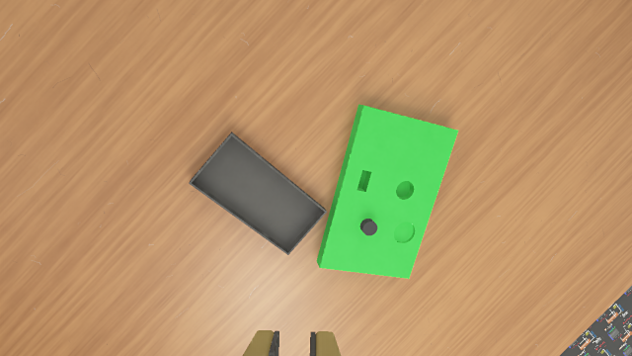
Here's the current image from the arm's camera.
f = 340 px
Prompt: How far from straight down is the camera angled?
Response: 20°

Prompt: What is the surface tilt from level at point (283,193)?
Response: 0°

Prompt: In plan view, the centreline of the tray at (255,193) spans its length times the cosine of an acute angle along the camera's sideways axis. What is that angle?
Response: 43°

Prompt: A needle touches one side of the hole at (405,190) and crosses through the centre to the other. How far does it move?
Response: 1.8 cm

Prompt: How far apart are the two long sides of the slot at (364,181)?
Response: 0.9 cm

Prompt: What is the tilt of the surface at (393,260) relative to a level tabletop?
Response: 0°

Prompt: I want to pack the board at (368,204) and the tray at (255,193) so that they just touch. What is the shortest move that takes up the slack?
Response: 0.6 cm

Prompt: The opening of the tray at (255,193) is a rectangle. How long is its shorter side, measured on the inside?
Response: 5.0 cm

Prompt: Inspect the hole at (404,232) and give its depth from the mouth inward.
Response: 0.3 cm

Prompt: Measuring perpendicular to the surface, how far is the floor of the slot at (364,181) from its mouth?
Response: 1.0 cm

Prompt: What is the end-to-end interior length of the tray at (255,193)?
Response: 10.4 cm

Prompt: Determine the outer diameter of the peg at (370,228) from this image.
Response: 1.4 cm

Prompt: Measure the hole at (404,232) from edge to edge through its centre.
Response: 2.2 cm

